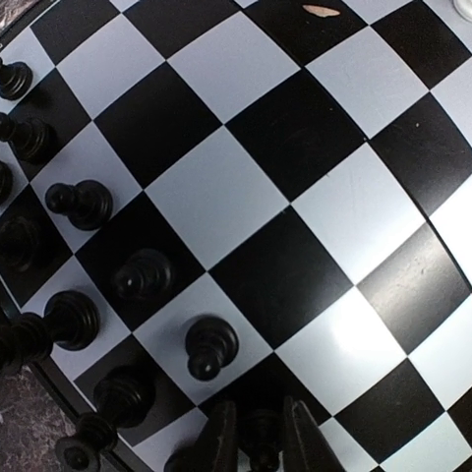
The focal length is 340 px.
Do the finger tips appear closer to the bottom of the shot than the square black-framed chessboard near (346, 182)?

Yes.

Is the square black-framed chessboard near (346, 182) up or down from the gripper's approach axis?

Up.

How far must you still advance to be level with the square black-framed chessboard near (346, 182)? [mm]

34 millimetres.

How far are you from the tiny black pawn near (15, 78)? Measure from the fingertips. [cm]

14.2 centimetres.

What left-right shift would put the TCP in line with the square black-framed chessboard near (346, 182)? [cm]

Right 2.6 centimetres.

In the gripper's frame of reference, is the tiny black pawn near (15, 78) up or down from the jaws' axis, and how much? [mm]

Up 102 millimetres.

